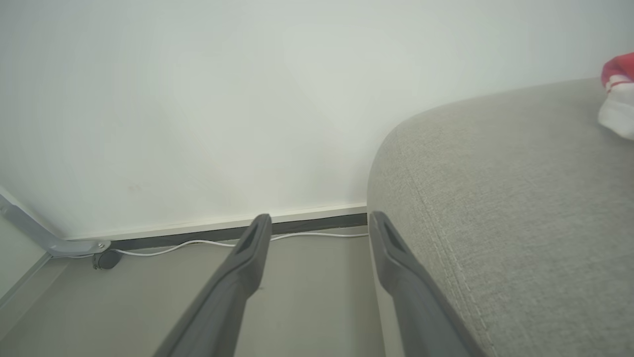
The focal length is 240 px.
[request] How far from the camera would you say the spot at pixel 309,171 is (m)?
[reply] 0.552 m.
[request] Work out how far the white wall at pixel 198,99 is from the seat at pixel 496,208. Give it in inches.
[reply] 19.2 in.
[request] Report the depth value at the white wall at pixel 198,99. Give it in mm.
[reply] 453 mm.
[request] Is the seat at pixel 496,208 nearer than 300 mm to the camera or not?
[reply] Yep.
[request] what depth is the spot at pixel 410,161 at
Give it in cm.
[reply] 24.2 cm.
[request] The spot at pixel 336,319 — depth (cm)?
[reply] 46.9 cm.
